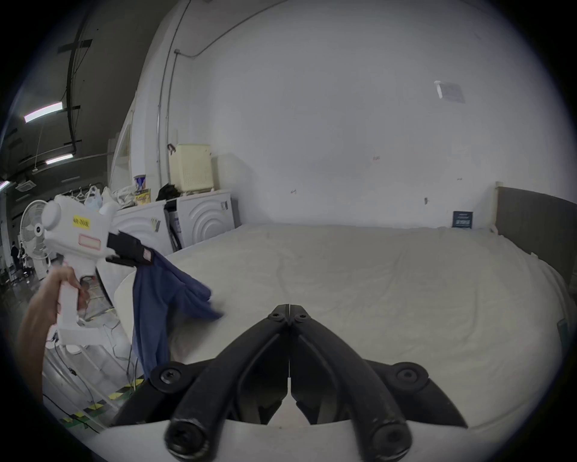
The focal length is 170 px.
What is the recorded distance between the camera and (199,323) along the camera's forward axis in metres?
0.35

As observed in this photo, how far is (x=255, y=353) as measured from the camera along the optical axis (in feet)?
0.20

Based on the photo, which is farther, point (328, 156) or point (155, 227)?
point (328, 156)

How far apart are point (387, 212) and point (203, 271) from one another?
1.13 meters

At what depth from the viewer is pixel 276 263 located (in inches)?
25.80

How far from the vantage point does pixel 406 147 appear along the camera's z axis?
846 mm

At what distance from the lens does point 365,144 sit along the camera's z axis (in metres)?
0.97

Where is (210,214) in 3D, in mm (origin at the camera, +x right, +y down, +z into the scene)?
(-637, -137, 1310)

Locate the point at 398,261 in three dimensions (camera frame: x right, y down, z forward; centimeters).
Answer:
(40.5, 11.1, 53.8)

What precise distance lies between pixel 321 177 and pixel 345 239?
563 mm

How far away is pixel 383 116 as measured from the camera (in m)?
0.85

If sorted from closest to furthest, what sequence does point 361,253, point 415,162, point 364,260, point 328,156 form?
point 364,260
point 361,253
point 415,162
point 328,156

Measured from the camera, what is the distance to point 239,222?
67.24 inches

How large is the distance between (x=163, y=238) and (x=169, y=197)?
42.9cm

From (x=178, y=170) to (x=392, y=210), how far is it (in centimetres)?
175.1

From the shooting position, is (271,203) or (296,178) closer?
(296,178)

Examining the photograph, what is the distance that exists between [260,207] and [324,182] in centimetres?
63.6

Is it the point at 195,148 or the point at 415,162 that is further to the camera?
the point at 195,148

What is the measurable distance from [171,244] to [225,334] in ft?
3.20

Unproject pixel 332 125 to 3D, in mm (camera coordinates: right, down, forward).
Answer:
(315, -749, 1039)

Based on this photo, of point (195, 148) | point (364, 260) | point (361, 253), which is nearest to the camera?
point (364, 260)

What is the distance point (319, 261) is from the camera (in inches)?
24.89

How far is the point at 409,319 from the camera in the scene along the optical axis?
28.9 cm
